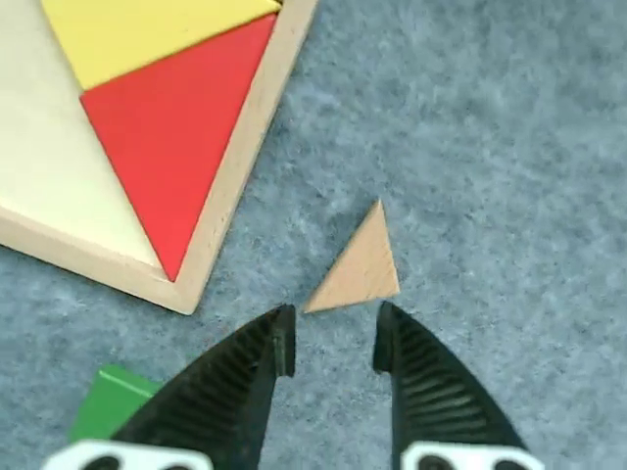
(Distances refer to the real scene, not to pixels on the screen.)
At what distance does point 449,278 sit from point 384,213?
3.4cm

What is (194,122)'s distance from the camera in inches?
5.65

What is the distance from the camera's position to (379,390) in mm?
173

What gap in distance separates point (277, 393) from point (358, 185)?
8.7cm

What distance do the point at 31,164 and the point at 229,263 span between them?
0.076m

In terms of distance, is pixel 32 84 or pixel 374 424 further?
pixel 374 424

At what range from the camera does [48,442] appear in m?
0.178

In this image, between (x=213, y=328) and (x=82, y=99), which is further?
(x=213, y=328)

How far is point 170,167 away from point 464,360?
128mm

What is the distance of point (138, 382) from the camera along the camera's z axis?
0.166 m

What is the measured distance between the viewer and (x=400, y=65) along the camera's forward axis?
15.0 cm

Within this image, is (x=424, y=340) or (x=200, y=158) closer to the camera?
(x=424, y=340)

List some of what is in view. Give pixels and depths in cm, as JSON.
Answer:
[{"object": "small wood-coloured triangle", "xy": [361, 269], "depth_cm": 15.3}, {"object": "green square", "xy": [109, 416], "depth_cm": 16.5}]

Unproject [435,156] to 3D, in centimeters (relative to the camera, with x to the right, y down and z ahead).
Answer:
(3.9, -2.8, 15.5)

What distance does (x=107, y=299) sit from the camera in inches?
6.52

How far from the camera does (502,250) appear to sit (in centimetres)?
16.1

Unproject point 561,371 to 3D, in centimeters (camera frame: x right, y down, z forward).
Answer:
(9.2, 5.3, 17.1)

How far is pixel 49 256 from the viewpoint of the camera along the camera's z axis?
15.3cm
